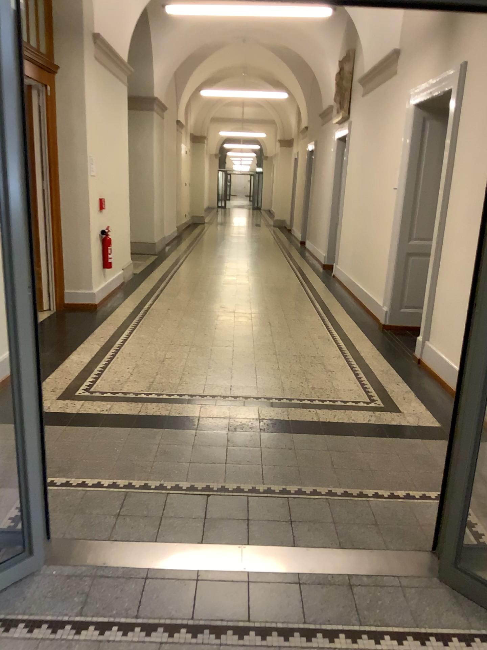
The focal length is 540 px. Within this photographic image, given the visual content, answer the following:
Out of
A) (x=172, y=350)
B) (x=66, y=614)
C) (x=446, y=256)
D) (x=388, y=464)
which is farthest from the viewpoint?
(x=172, y=350)

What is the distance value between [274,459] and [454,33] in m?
3.85

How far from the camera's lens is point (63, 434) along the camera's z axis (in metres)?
3.32

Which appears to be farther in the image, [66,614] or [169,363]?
[169,363]

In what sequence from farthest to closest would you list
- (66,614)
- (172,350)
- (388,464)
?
(172,350) → (388,464) → (66,614)

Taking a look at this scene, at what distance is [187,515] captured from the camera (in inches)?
99.3

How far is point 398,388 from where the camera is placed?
13.8ft

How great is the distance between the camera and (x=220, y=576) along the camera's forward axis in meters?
2.12

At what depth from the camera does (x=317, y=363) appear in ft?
15.6

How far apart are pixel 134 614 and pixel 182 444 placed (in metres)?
1.34

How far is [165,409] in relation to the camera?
3717mm

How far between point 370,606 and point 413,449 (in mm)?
1380

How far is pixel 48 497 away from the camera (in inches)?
102

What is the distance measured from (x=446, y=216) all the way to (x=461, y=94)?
95 centimetres

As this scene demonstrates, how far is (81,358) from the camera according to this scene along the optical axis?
468cm

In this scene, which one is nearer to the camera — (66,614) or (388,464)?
(66,614)

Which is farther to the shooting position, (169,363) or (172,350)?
(172,350)

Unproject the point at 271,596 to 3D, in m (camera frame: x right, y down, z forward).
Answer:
(0.11, 1.05, 2.04)

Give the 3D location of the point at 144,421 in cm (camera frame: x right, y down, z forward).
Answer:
(-64, 67, 351)

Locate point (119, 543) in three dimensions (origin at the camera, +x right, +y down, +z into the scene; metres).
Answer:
(-0.52, 0.95, 2.28)

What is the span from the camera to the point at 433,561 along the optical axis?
222cm

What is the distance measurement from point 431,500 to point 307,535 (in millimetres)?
744

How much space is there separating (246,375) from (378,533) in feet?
6.93
